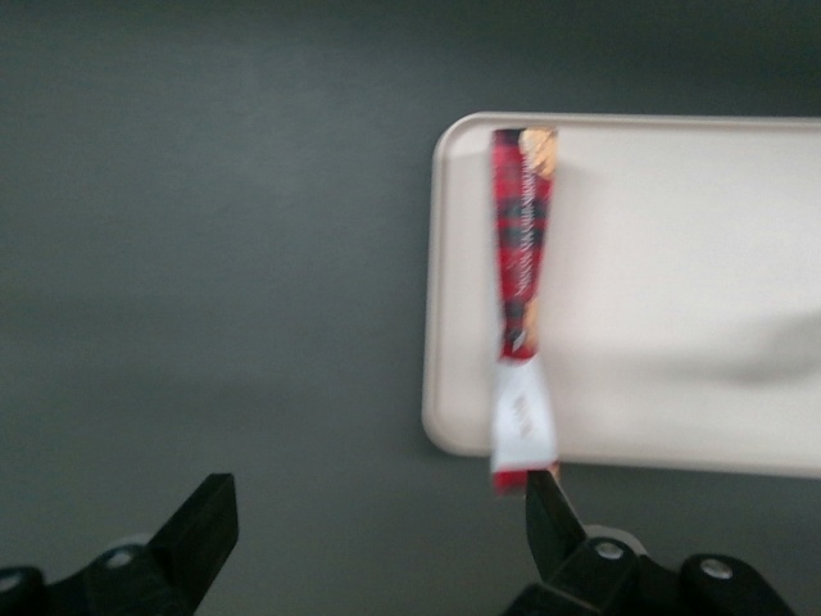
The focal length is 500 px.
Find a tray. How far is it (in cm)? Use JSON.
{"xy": [680, 258], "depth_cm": 38.4}
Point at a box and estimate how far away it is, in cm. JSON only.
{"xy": [520, 270], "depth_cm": 30.4}
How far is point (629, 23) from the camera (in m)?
0.363
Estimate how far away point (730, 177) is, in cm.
37.3
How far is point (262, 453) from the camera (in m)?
0.437
